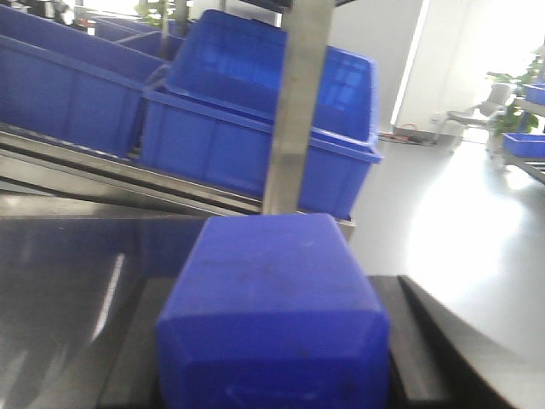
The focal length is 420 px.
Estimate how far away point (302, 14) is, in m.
0.63
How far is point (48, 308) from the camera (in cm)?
48.9
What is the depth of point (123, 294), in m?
0.53
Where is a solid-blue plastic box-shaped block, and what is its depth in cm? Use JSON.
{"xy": [273, 321], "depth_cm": 7.4}
